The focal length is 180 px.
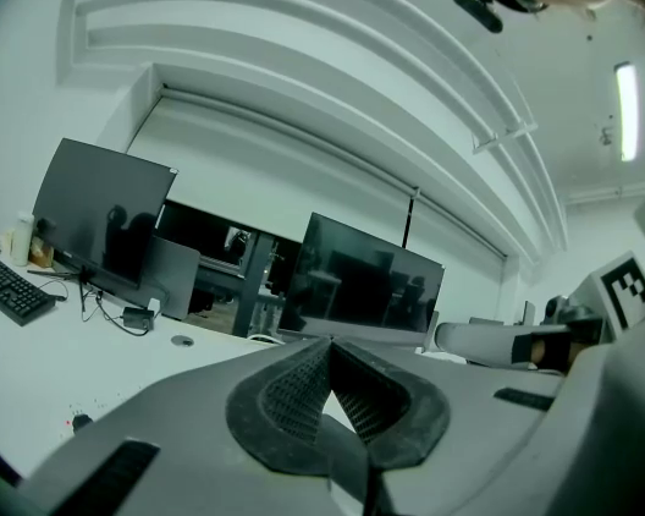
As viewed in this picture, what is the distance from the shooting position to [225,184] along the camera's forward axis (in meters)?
0.79

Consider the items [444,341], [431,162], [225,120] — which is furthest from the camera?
[431,162]

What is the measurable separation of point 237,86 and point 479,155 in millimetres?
1599

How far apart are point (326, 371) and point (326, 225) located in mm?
441

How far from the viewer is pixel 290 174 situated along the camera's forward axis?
0.89m

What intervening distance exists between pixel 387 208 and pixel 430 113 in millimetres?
650

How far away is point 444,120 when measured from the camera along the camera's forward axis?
2.717 ft

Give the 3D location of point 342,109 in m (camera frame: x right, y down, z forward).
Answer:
(0.099, -0.738, 0.759)

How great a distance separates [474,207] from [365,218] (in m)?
0.94

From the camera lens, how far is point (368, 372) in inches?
3.16

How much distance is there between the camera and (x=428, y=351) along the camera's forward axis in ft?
2.87

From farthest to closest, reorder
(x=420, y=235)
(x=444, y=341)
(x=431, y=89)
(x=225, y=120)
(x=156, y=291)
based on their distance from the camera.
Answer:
(x=420, y=235) > (x=225, y=120) > (x=431, y=89) > (x=156, y=291) > (x=444, y=341)

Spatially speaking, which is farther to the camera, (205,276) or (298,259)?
(205,276)

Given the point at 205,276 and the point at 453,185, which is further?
the point at 453,185

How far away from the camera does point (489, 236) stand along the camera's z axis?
1436mm

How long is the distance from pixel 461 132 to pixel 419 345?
1250 millimetres

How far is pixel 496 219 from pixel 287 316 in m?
1.97

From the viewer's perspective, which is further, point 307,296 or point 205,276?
point 205,276

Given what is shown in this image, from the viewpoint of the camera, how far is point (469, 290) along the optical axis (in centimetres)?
144.0

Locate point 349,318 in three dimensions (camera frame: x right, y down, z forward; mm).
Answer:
(85, 189, 557)

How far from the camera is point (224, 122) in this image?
2.490 feet

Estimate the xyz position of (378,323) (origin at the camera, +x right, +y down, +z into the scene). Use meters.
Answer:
(0.187, 0.223, 0.595)

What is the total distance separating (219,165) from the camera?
2.530ft
